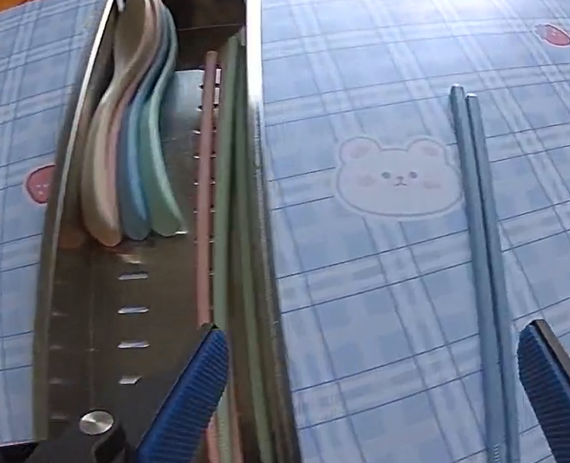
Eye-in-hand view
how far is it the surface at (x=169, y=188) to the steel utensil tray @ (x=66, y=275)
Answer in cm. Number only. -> 6.3
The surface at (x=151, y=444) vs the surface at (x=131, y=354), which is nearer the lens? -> surface at (x=151, y=444)
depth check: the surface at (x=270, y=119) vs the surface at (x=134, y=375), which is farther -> surface at (x=270, y=119)
